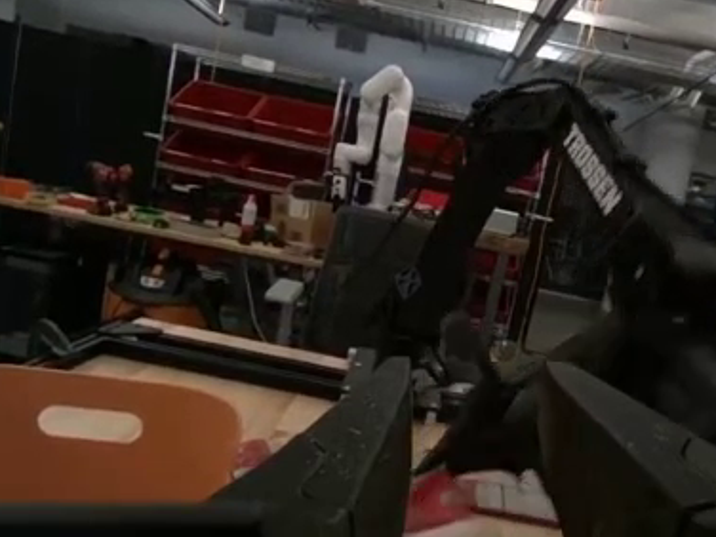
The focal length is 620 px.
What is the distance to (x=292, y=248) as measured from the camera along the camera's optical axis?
132.46 inches

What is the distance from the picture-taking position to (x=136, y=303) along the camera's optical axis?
3.189 metres

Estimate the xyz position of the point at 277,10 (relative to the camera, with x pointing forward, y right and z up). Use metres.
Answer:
(5.152, -0.640, 2.092)

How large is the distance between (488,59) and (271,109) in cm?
191.5

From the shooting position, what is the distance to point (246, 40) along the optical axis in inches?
203.14

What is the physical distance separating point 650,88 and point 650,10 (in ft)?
2.731

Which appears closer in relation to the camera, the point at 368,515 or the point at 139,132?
the point at 368,515

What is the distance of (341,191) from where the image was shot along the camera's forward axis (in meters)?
3.090

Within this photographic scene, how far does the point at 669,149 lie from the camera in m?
4.834

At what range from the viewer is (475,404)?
0.438 meters

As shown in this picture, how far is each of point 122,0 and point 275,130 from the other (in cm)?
189.4

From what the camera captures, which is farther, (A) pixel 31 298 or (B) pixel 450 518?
(A) pixel 31 298

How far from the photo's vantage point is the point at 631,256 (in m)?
0.406

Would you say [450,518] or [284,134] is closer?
[450,518]

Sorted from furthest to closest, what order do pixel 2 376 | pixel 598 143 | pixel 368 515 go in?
pixel 598 143 > pixel 2 376 > pixel 368 515

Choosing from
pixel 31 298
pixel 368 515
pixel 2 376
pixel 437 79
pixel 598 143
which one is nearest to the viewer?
pixel 368 515

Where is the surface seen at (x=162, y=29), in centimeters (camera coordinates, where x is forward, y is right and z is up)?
(514.1, -153.2, 189.8)

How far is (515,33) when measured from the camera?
485.3 centimetres

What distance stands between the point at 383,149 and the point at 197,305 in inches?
50.73

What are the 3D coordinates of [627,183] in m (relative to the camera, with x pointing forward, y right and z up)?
(0.446, 0.203, 0.064)

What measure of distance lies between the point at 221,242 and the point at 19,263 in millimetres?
942

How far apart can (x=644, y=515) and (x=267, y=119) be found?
4478 millimetres

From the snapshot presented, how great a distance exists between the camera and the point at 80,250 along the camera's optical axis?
341.2 centimetres
